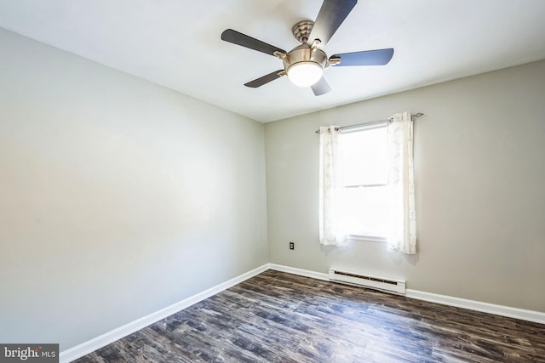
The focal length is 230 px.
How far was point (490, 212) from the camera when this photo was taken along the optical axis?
2.49 metres

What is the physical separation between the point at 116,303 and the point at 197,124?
2.18 meters

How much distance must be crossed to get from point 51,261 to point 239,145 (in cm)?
256

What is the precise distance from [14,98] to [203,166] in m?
1.79

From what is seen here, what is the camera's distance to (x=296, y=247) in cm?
382

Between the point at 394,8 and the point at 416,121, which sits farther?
the point at 416,121

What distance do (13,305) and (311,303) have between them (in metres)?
2.69

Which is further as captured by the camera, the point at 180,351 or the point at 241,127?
the point at 241,127

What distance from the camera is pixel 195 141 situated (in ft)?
9.98

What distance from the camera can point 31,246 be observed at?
5.84ft

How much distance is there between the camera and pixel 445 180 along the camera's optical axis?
2.71m

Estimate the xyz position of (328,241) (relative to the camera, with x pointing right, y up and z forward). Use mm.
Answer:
(828, -898, 3410)

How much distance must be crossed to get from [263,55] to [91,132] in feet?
5.68

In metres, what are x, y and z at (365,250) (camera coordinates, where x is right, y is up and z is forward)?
(1.30, -0.96, 3.20)

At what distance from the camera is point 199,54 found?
2086 mm

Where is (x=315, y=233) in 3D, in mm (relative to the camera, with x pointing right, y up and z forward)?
(681, -823, 3639)

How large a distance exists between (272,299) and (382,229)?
68.4 inches

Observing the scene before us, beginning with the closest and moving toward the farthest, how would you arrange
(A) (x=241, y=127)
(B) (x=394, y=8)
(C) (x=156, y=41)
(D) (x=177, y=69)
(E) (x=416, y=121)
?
1. (B) (x=394, y=8)
2. (C) (x=156, y=41)
3. (D) (x=177, y=69)
4. (E) (x=416, y=121)
5. (A) (x=241, y=127)

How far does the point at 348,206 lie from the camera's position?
3.37 metres

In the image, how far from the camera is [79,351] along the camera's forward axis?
6.41 ft

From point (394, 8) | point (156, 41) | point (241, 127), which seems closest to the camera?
point (394, 8)

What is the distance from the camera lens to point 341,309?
263 cm

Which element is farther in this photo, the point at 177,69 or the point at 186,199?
the point at 186,199
